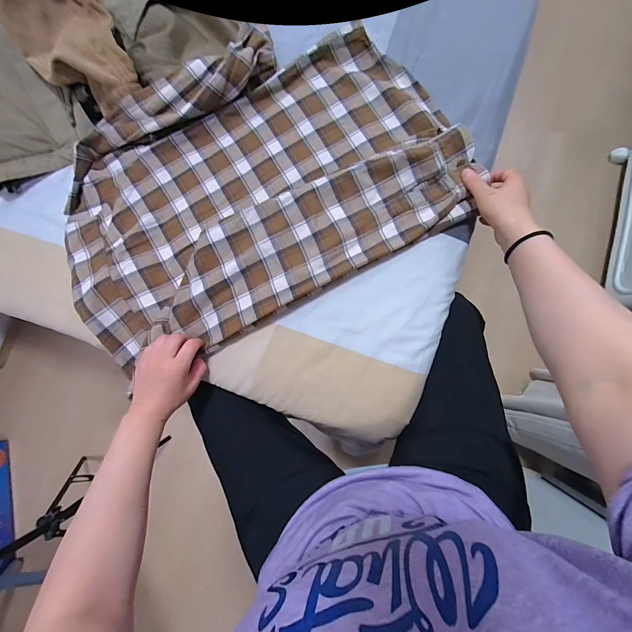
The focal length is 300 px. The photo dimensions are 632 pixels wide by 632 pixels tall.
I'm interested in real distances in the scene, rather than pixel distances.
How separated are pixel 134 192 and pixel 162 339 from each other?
0.922ft

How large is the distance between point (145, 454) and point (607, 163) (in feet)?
5.43

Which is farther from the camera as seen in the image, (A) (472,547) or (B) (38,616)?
(B) (38,616)

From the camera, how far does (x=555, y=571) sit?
0.656ft

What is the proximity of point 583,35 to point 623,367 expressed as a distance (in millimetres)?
1623

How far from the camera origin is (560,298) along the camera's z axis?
12.90 inches

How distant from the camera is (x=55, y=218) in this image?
0.55 m

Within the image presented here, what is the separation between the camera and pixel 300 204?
0.48m

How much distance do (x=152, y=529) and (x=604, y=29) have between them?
2.56 meters

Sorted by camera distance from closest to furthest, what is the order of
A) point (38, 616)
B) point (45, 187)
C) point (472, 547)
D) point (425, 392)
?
1. point (472, 547)
2. point (38, 616)
3. point (425, 392)
4. point (45, 187)

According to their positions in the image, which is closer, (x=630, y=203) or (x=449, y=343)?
(x=449, y=343)

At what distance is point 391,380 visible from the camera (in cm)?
47.5

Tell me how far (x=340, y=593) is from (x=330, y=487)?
238mm

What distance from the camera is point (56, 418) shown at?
1.37 m

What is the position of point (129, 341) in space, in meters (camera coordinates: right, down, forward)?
(-0.335, 0.045, 0.530)

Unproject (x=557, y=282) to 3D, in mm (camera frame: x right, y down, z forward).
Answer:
(273, -38, 334)

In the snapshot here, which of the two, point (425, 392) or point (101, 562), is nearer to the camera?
point (101, 562)

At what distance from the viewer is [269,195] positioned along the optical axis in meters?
0.51

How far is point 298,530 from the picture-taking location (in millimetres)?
412

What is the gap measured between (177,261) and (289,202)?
0.22m

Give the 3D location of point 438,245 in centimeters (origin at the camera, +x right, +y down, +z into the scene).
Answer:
(19.9, -11.4, 47.9)

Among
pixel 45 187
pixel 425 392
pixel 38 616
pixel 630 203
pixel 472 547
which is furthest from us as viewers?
pixel 630 203

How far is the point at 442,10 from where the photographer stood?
0.53 metres
